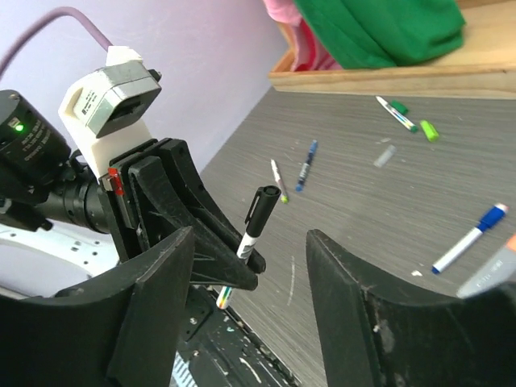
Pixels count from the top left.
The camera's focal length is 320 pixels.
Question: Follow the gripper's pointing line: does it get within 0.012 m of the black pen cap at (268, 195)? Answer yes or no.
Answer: no

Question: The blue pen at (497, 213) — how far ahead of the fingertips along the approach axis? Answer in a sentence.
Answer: The approach depth from the fingertips to the blue pen at (497, 213) is about 5.2 in.

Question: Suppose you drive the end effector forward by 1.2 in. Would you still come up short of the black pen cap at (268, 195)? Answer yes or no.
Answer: yes

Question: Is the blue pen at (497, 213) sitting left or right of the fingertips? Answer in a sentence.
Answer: To center on the blue pen at (497, 213), the arm must translate right.

